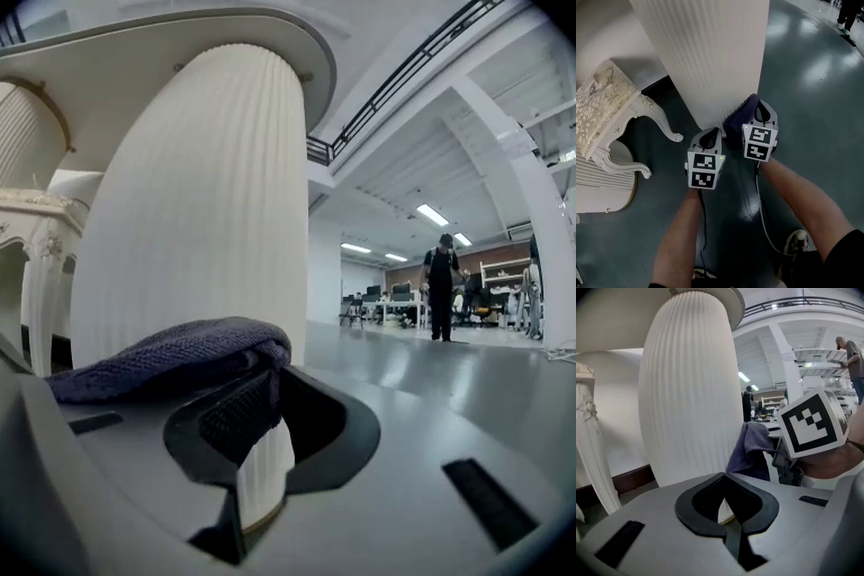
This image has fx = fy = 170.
Input: For this image, is the camera closer to the point at column 328, row 234 or not, when compared with the point at column 406, row 310? (Y/N)
Output: Y
Input: Which of the point at column 396, row 297 and the point at column 310, row 138 is at the front, depth-wise?
Output: The point at column 310, row 138
Input: Pick the farther one: the point at column 375, row 177 or the point at column 332, row 252.
Output: The point at column 332, row 252
Input: distance from camera to the point at column 413, row 150?
Output: Approx. 1.84 meters
